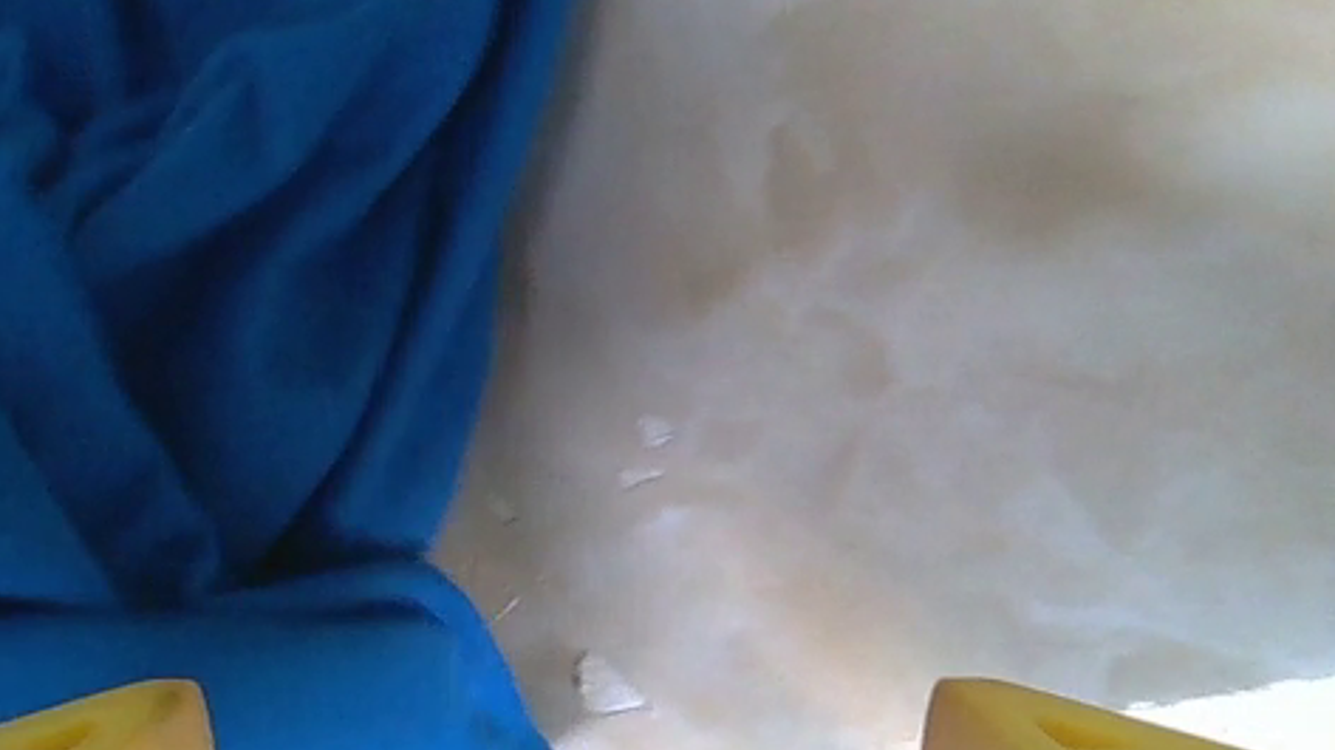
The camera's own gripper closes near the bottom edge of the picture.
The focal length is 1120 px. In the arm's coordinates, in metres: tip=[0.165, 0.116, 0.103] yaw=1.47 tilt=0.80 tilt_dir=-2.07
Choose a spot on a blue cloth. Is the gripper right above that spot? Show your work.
Blue cloth: pixel (117, 26)
Spot straight below the gripper: (1014, 473)
Gap right in the picture: about -0.242 m
Gap up in the picture: about 0.078 m
Picture right, in the arm's axes = (cos(yaw), sin(yaw)) = (cos(1.47), sin(1.47)) = (0.101, 0.995)
Picture up, in the arm's axes = (-sin(yaw), cos(yaw)) = (-0.995, 0.101)
Move = gap right * picture right + gap up * picture up = -0.242 * (0.101, 0.995) + 0.078 * (-0.995, 0.101) = (-0.102, -0.233) m
Target = tip + move = (0.165, 0.116) + (-0.102, -0.233) = (0.063, -0.117) m
Length of the move = sqrt((-0.102)^2 + (-0.233)^2) = 0.254 m
Lined up (within 0.02 m)? 0.254 >= 0.02, so no
